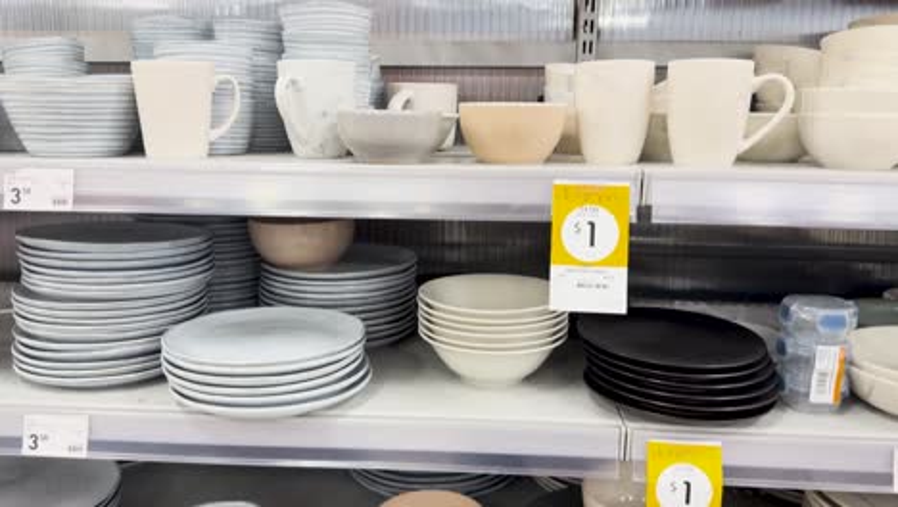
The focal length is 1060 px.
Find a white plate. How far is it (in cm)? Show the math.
Position in the image: (275, 408)
Endpoints: (179, 402), (367, 385)
Size in the image = √((367 - 179)² + (402 - 385)²) = 189 px
Real size ≈ 18.4 cm
Depth = focal length · real size / size in the image = 1060 · 18.4 / 189 = 103.2 cm
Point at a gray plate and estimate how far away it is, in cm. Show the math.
Position in the image: (110, 237)
Endpoints: (16, 237), (210, 237)
Size in the image = 210 - 16 = 194 px
Real size ≈ 22.4 cm
Depth = focal length · real size / size in the image = 1060 · 22.4 / 194 = 122.4 cm
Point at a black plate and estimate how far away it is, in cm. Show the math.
Position in the image: (680, 408)
Endpoints: (586, 383), (770, 410)
Size in the image = √((770 - 586)² + (410 - 383)²) = 186 px
Real size ≈ 18.0 cm
Depth = focal length · real size / size in the image = 1060 · 18.0 / 186 = 102.6 cm
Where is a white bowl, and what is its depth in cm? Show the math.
Position in the image: (490, 323)
Endpoints: (419, 315), (567, 321)
Size in the image = √((567 - 419)² + (321 - 315)²) = 148 px
Real size ≈ 15.8 cm
Depth = focal length · real size / size in the image = 1060 · 15.8 / 148 = 113.2 cm
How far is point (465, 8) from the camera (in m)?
1.50
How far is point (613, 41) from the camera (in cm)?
147.4
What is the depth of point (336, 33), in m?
1.20
